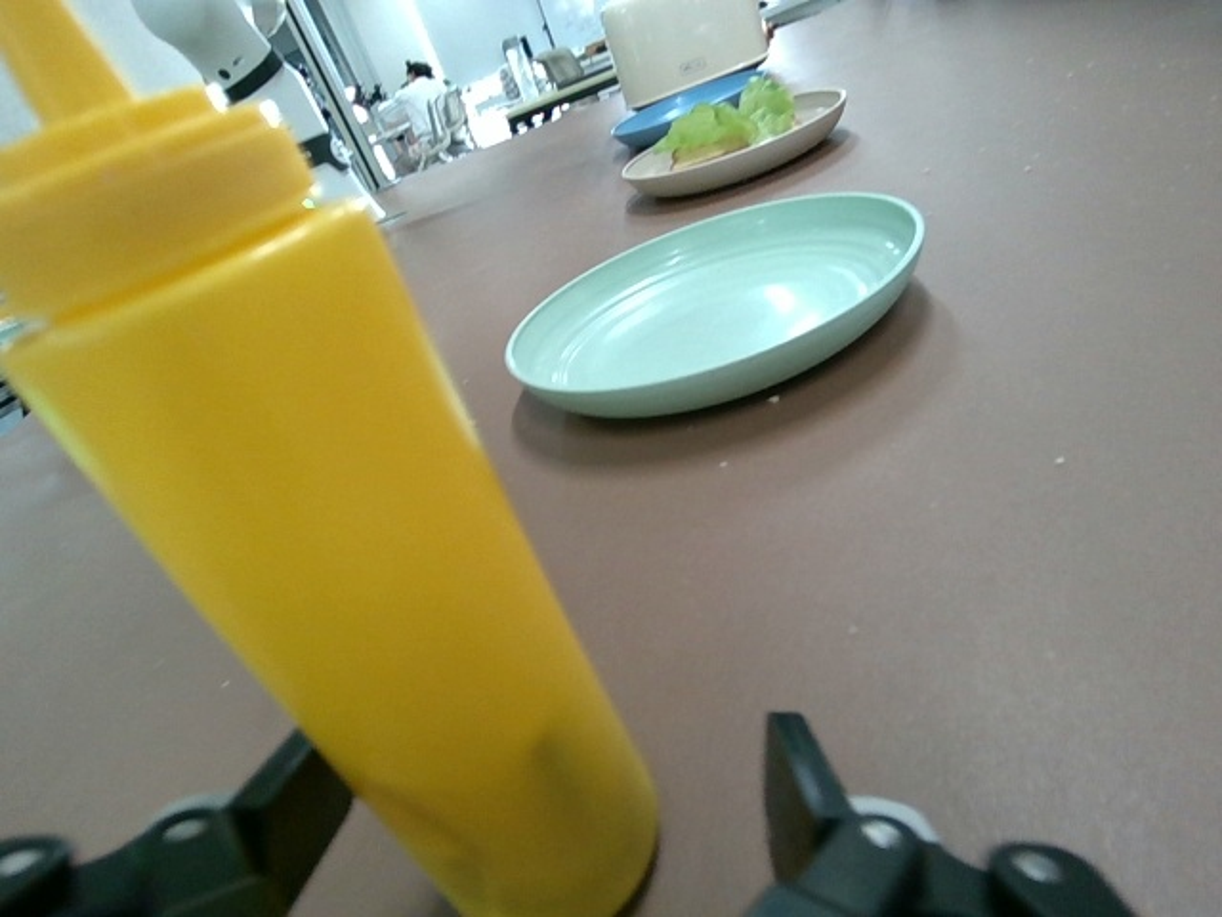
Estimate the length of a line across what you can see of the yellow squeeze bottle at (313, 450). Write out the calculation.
Physical size ≈ 4.3 cm
Edges: (168, 573), (431, 352)
Size in pixels = √((431 - 168)² + (573 - 352)²) = 344 px
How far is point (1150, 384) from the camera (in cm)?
21.4
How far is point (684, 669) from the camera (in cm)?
18.8
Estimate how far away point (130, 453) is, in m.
0.080
